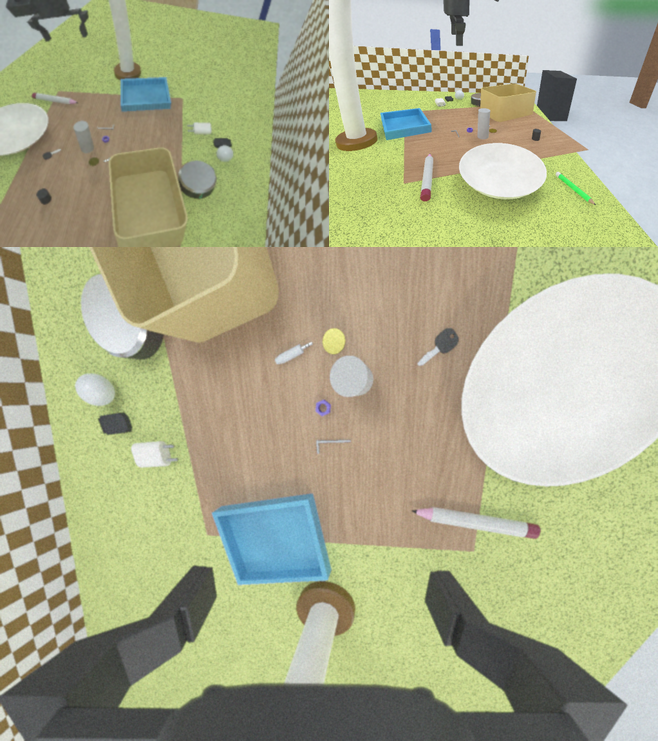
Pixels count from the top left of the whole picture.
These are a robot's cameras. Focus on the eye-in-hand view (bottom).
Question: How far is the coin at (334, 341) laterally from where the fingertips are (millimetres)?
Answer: right by 10mm

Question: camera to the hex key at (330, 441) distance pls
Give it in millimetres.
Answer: 346mm

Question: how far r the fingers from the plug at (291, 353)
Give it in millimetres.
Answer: 288mm

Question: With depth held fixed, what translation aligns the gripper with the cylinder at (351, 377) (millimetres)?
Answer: right by 23mm / up by 70mm

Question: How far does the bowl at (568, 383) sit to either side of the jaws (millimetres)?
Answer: right by 240mm

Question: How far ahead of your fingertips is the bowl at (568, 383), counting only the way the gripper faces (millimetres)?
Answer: 215mm

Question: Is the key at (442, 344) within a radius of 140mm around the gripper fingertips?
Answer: no

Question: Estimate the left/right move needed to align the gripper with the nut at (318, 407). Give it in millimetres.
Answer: left by 8mm

